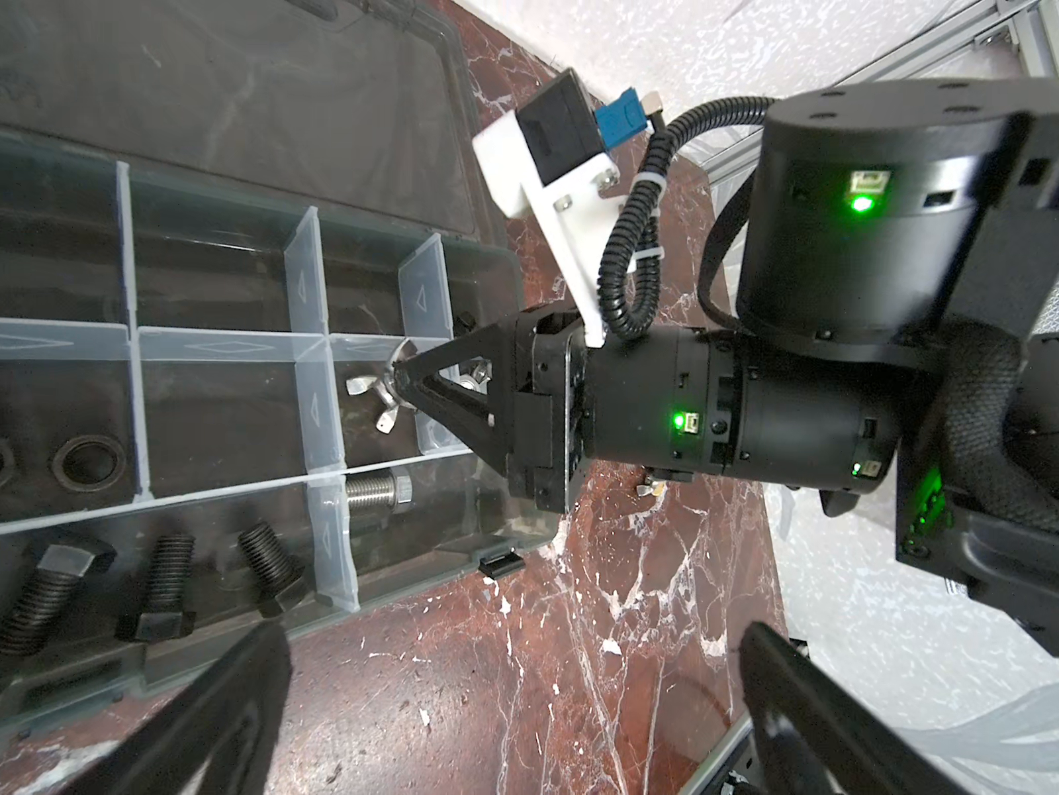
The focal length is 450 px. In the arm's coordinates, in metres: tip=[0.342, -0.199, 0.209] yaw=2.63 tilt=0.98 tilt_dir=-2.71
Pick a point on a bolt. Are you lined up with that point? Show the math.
Bolt: pixel (161, 622)
Spot straight below the gripper: (280, 583)
Gap right in the image ≈ -0.045 m
Gap up in the image ≈ -0.010 m
Image right, in the arm's axes = (cos(yaw), sin(yaw)) = (cos(2.63), sin(2.63)) = (-0.872, 0.490)
Image up, in the arm's axes = (-sin(yaw), cos(yaw)) = (-0.490, -0.872)
Move = gap right × image right + gap up × image up = -0.045 × (-0.872, 0.490) + (-0.010) × (-0.490, -0.872) = (0.044, -0.013) m
Target = tip + move = (0.342, -0.199) + (0.044, -0.013) = (0.386, -0.212) m
Distance to move = √(0.044² + (-0.013)²) = 0.046 m
Lined up (within 0.02 m)? 0.046 ≥ 0.02, so no
